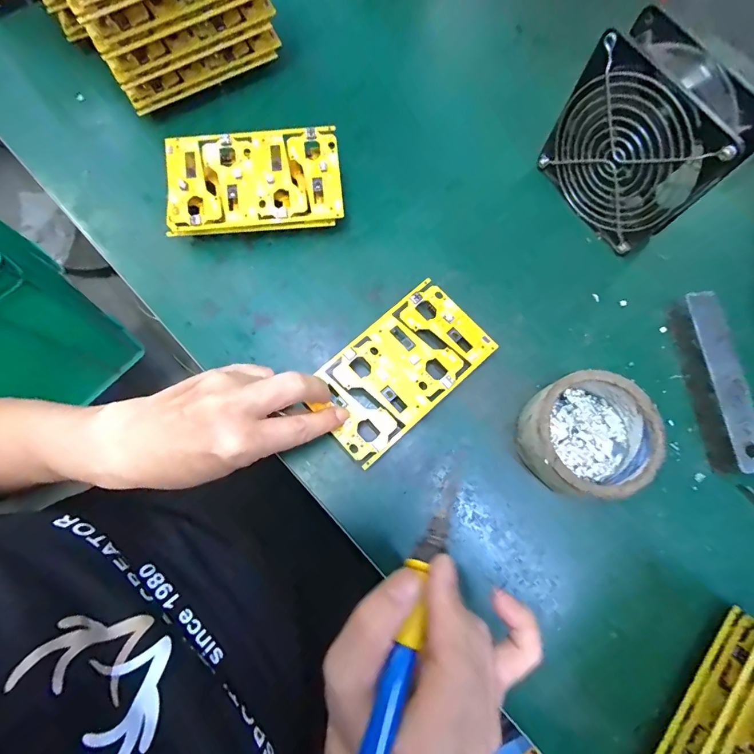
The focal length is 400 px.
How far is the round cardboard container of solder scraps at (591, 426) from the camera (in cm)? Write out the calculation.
Endpoints: (515, 434), (666, 434)
Actual span ≈ 11.0 cm
Span in the image = 666 - 515 = 151 px
Distance = focal length * actual span / span in the image = 400 * 11.0 / 151 = 29.1 cm
